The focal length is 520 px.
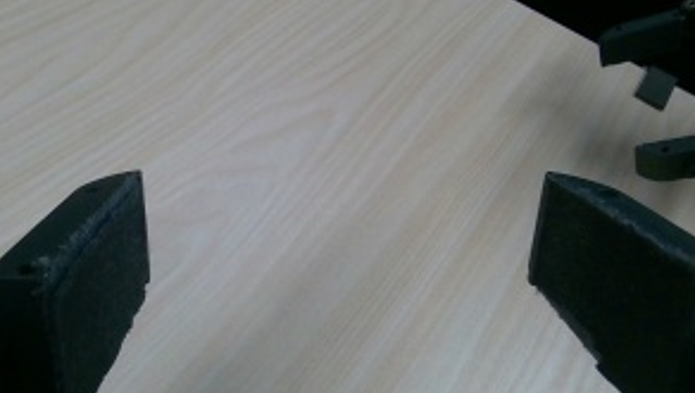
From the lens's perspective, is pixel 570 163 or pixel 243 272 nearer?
pixel 243 272

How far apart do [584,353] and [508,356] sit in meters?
0.038

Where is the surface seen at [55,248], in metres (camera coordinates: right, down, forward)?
(-0.039, 0.007, 0.066)

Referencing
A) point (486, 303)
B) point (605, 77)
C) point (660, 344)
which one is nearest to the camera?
point (660, 344)

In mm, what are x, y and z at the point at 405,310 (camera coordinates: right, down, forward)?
(26, 52, 242)

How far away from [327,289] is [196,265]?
0.197 ft

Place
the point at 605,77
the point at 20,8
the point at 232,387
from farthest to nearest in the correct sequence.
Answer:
the point at 605,77
the point at 20,8
the point at 232,387

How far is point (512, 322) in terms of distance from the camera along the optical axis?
0.252 meters

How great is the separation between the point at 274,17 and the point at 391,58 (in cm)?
8.5

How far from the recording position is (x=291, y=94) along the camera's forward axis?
1.007ft

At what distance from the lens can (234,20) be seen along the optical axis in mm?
337

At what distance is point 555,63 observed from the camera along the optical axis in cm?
39.0

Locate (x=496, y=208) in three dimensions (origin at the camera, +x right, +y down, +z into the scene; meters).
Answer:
(0.080, 0.006, 0.292)

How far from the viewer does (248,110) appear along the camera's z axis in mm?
291

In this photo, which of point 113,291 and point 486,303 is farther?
point 486,303

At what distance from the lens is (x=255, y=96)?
299 mm

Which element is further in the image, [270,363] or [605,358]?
[270,363]

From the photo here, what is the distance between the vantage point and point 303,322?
0.741ft

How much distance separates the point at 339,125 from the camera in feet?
0.988

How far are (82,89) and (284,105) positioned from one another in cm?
11.4

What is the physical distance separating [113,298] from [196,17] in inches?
11.43

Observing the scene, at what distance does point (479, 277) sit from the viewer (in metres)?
0.262

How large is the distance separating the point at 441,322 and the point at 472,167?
0.332 feet
